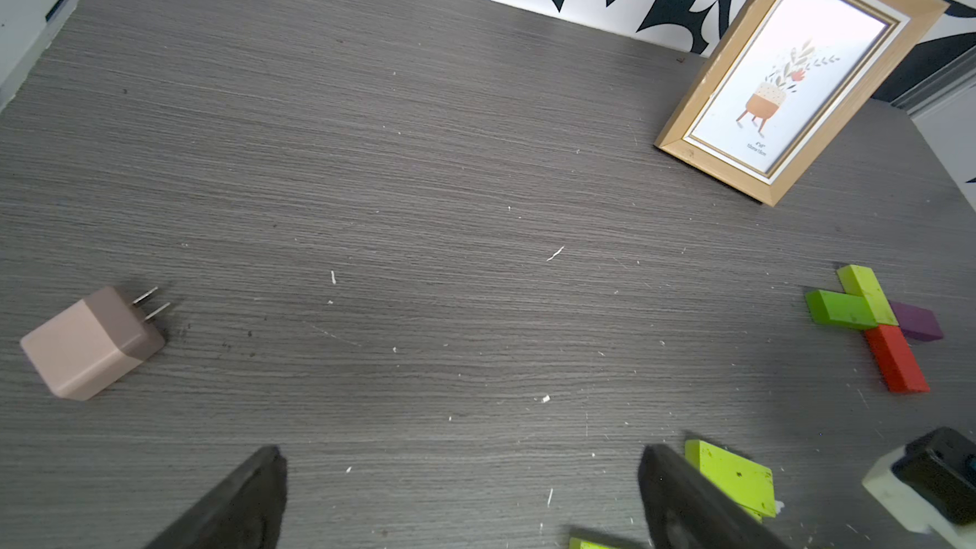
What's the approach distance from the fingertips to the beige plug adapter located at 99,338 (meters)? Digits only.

0.098

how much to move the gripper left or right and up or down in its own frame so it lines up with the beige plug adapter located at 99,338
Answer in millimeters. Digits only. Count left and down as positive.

[194, 38]

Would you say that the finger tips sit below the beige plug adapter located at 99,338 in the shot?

yes

